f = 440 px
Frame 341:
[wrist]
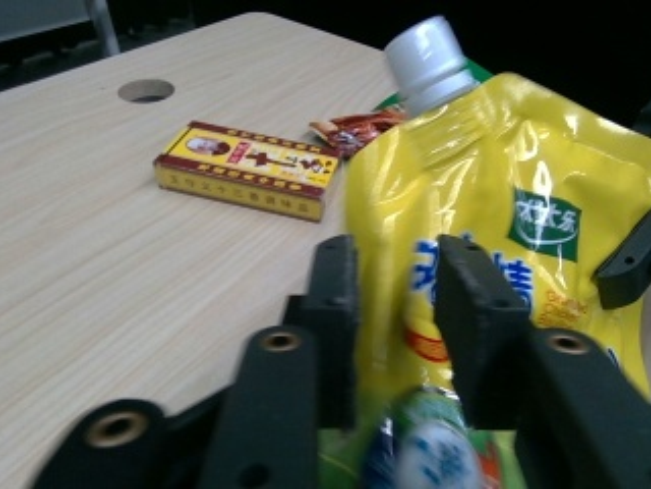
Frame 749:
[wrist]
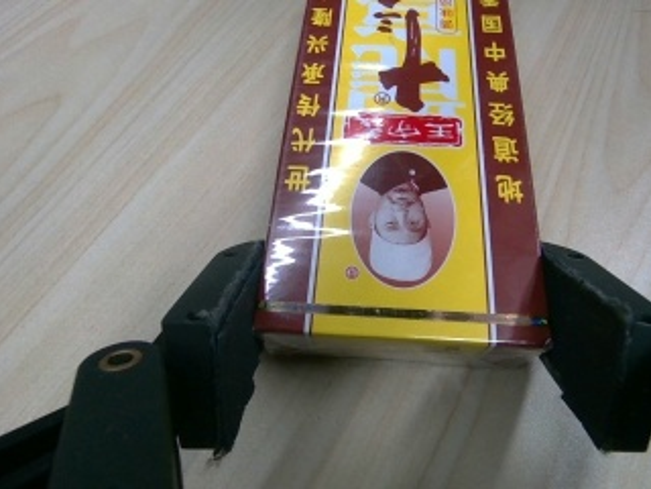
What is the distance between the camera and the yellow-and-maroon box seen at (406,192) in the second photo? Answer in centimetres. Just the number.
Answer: 8.6
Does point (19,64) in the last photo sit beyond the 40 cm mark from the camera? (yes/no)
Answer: no
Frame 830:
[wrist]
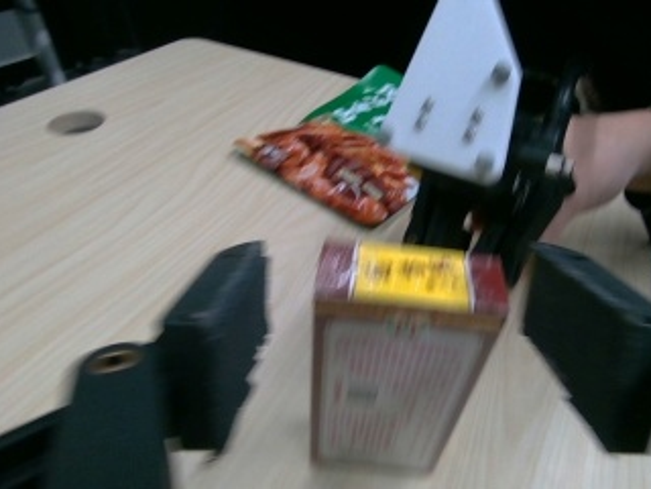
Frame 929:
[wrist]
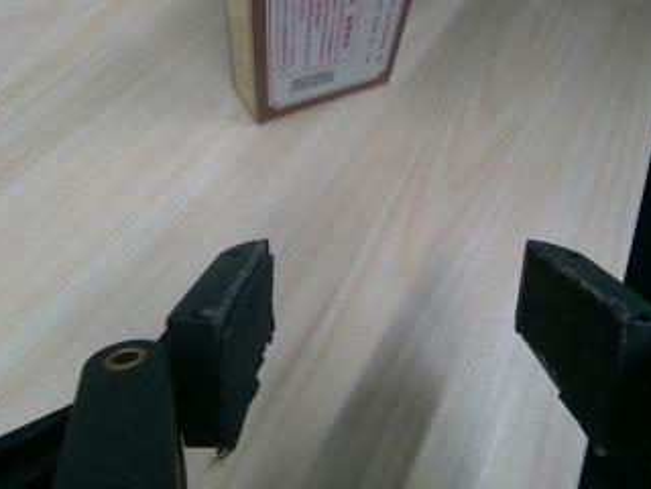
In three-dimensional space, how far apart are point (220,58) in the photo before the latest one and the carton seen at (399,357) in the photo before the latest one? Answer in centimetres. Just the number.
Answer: 53.0
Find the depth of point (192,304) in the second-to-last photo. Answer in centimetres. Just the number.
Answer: 7.5
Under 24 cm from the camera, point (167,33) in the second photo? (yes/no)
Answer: yes
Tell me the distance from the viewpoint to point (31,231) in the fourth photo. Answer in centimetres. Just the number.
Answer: 13.9
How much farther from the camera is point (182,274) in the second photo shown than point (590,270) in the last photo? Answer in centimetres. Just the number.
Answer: 4.4
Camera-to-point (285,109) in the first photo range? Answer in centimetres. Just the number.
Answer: 41.8
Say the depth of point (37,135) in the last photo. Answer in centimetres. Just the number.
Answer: 15.5
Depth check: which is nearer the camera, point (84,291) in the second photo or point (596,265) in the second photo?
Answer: point (596,265) in the second photo
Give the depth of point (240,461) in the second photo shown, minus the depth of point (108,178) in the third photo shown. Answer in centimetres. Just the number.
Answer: -27.5
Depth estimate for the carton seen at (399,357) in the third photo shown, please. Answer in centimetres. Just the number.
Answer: 14.8
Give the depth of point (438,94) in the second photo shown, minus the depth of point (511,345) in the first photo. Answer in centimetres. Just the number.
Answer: 2.2
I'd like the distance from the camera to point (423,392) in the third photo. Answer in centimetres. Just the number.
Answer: 16.1
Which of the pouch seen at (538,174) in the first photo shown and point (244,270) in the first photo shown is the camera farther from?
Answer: point (244,270) in the first photo shown
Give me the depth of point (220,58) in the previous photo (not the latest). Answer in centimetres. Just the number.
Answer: 57.3
